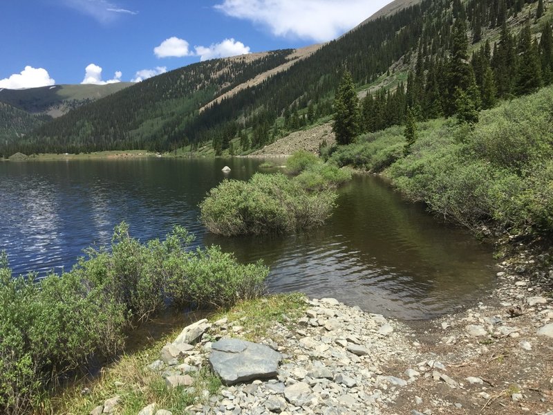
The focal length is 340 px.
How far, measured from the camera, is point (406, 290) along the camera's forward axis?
17.9 meters

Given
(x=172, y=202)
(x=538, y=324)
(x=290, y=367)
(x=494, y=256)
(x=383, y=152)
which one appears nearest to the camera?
(x=290, y=367)

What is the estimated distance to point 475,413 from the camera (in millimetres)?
8031

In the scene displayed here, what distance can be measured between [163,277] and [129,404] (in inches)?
308

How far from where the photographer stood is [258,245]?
27922 millimetres

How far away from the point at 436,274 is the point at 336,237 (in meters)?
10.5

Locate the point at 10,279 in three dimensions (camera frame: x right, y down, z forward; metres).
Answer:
(-9.34, 2.54, 11.95)

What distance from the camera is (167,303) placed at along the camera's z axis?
55.2 feet

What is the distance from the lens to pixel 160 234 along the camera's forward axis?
110 ft

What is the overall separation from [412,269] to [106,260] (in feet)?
56.1

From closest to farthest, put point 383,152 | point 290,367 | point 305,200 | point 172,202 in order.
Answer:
point 290,367 < point 305,200 < point 172,202 < point 383,152

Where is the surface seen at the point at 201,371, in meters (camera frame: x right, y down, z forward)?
(-2.11, 4.60, 9.57)

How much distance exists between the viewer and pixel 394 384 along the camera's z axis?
9469mm

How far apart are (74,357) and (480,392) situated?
39.9 feet

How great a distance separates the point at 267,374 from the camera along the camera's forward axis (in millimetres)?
9227

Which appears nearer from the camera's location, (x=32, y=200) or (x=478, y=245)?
(x=478, y=245)

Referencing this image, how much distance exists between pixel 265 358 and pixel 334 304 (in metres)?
6.58

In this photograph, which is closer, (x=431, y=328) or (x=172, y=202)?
(x=431, y=328)

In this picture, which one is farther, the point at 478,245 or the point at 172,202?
the point at 172,202

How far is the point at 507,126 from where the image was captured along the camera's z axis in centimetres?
2694

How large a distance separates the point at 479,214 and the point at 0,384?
29.4 metres

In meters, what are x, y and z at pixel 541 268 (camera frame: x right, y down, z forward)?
(12.90, 2.98, 16.56)

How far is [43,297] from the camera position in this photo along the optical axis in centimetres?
1184
